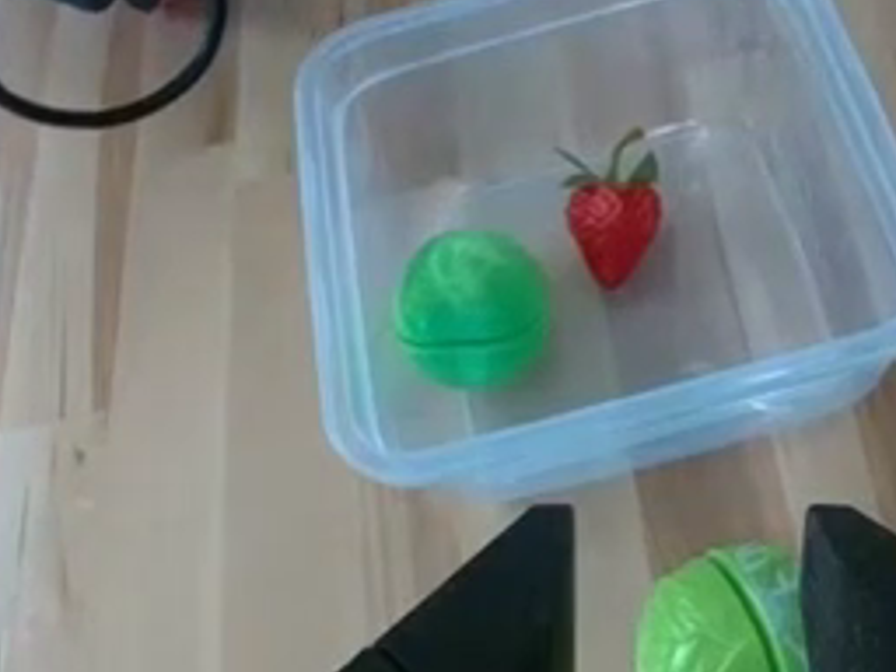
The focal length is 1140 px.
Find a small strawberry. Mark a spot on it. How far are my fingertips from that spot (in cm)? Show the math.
Where the fingertips would meet: at (713, 567), depth: about 11.0 cm
Small strawberry: at (617, 201), depth: about 36.3 cm
Ahead = object depth - fingertip depth = 36.3 - 11.0 = 25.3 cm
Right of the fingertips: about -0.7 cm
Down from the fingertips: about -7.3 cm
Distance = sqrt(ahead^2 + right^2 + down^2) = sqrt(25.3^2 + (-0.7)^2 + (-7.3)^2) = 26.3 cm
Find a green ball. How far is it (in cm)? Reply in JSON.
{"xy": [719, 624], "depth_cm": 29.2}
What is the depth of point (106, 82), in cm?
49.1
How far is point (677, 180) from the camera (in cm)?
41.0
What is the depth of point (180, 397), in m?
0.40
